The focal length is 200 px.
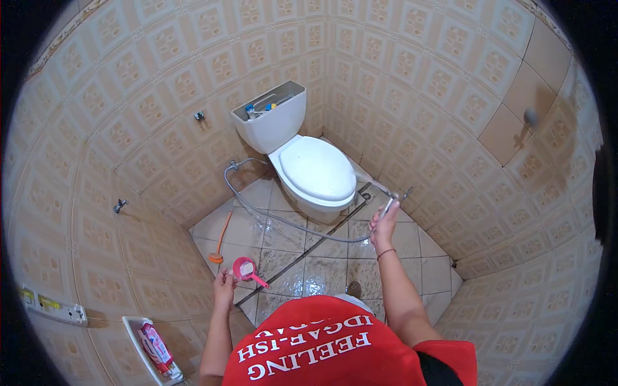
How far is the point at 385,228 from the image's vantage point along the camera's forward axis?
50.3 cm

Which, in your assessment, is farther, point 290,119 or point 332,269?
point 332,269

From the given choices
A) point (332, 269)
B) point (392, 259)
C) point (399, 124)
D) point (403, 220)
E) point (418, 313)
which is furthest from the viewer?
point (403, 220)

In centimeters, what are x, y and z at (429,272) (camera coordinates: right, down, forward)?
(95.5, 60.1, 122.4)

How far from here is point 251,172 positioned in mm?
1469

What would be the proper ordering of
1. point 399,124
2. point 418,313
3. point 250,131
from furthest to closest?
1. point 399,124
2. point 250,131
3. point 418,313

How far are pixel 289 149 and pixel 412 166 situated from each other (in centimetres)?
81.1

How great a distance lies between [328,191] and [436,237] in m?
1.003

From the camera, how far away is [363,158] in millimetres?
1538

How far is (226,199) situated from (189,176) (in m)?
0.416

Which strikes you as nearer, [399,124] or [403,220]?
[399,124]

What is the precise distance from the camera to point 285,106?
989 mm

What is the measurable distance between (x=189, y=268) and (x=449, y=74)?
166.7 centimetres

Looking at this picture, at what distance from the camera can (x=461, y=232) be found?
1.033 m

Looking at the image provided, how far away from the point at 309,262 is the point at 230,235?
0.595 m

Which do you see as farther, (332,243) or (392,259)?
(332,243)

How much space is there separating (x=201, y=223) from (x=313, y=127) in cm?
118.2

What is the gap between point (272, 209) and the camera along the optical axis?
146.3cm

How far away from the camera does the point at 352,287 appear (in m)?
1.223

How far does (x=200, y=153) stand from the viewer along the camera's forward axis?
40.72 inches

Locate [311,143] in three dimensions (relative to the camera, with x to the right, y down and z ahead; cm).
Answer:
(3.5, -31.1, 117.4)

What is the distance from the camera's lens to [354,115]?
51.41 inches

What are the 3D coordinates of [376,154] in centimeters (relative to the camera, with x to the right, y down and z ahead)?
(52.6, -29.6, 137.6)
